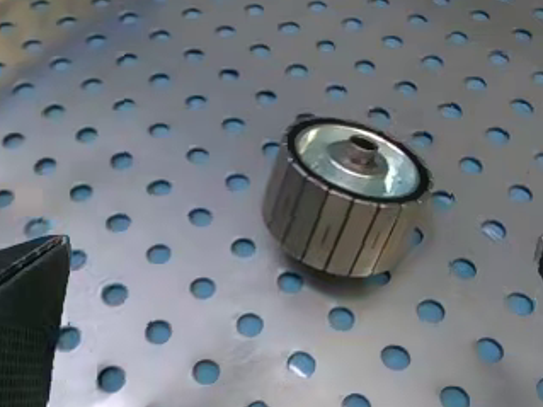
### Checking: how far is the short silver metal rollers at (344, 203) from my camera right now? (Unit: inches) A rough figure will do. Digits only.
6

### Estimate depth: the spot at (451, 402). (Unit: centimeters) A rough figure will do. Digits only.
15

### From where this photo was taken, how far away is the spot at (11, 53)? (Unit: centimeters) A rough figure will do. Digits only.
22

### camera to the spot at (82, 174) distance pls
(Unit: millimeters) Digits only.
188

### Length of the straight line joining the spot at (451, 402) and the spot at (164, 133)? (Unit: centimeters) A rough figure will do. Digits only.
11

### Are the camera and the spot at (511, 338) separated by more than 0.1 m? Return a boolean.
True

